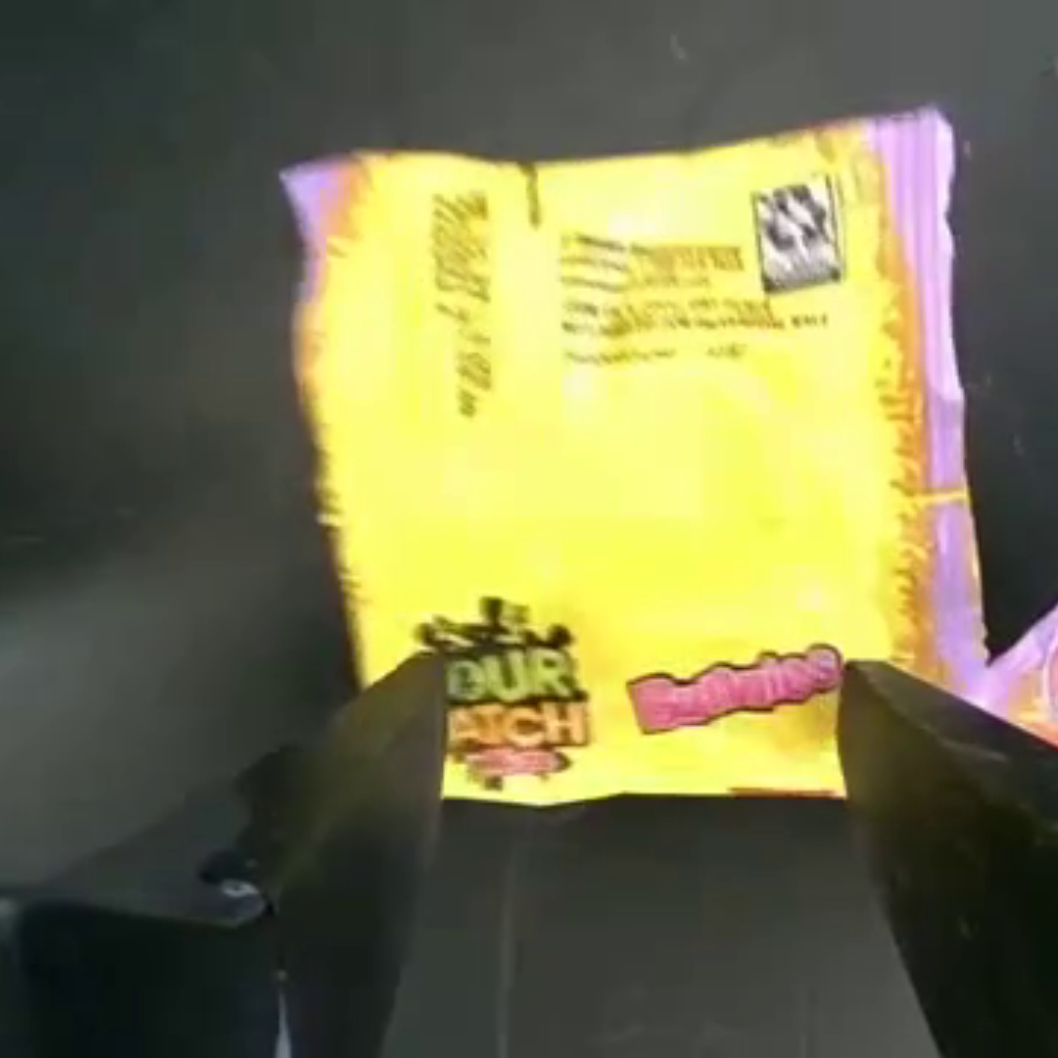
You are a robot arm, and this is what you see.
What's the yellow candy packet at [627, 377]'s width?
8.3 cm
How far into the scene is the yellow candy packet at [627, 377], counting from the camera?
12.2 cm
